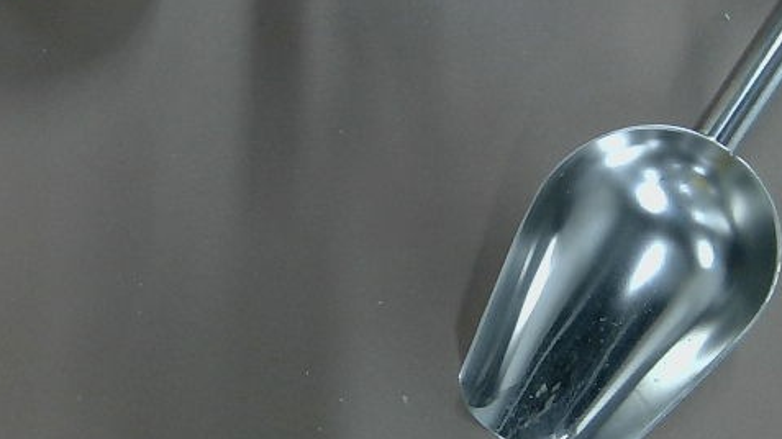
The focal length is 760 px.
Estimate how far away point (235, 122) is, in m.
0.340
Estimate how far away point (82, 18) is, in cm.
34.6
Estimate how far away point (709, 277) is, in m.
0.302
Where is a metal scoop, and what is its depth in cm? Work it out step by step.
Pixel: (641, 267)
Edges: (607, 136), (779, 265)
Apparent size = √((779 − 607)² + (265 − 136)²) = 215 px
Actual size ≈ 8.1 cm
Depth = focal length × actual size ÷ apparent size = 760 × 8.1 ÷ 215 = 28.6 cm
